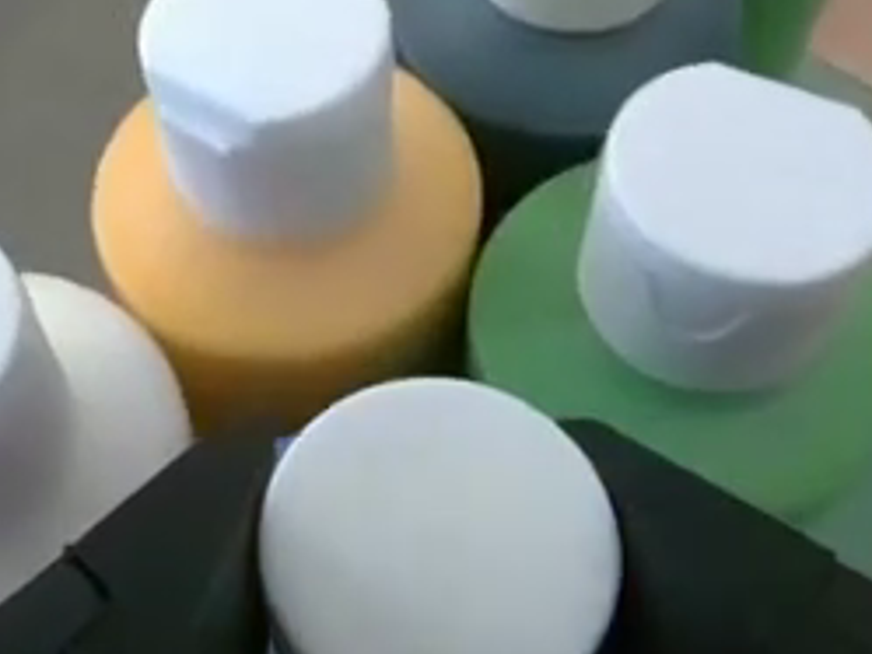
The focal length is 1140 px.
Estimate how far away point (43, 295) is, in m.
0.137
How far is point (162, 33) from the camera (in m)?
0.124
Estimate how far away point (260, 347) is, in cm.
13.6
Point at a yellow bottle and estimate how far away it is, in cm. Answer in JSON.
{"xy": [288, 173], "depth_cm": 12.5}
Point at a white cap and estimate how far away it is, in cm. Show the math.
Pixel: (747, 180)
Endpoints: (687, 385), (781, 85)
Size in pixels = sqrt((781 - 687)**2 + (385 - 85)**2) = 314 px
True size ~ 3.2 cm
Depth = focal length * true size / size in pixels = 1140 * 3.2 / 314 = 11.6 cm
